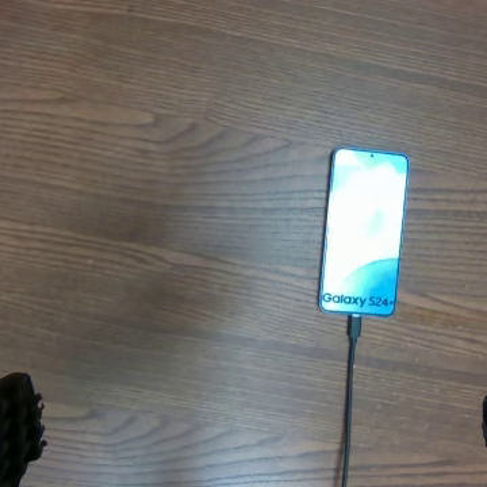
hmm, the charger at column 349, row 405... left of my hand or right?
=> right
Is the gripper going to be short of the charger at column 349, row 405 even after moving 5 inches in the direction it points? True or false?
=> true
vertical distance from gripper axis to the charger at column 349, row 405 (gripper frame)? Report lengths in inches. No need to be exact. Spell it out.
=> down by ten inches
